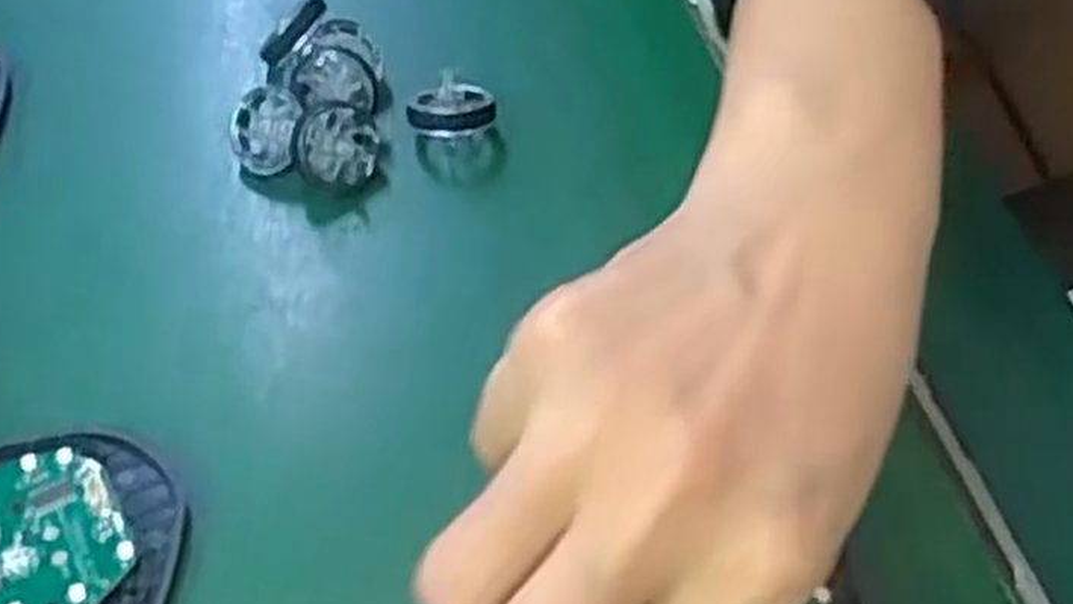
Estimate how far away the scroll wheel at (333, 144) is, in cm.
34.3
